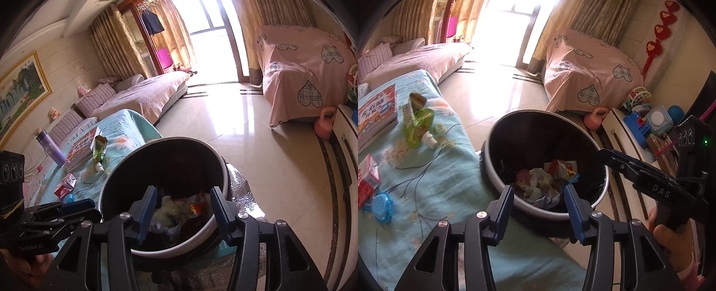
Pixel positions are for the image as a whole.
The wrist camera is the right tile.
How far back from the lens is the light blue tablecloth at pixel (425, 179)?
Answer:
Estimated at 13.1 centimeters.
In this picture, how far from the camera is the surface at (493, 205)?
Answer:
Estimated at 8.9 centimeters.
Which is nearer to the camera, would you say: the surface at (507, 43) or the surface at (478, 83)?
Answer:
The nearer one is the surface at (478, 83).
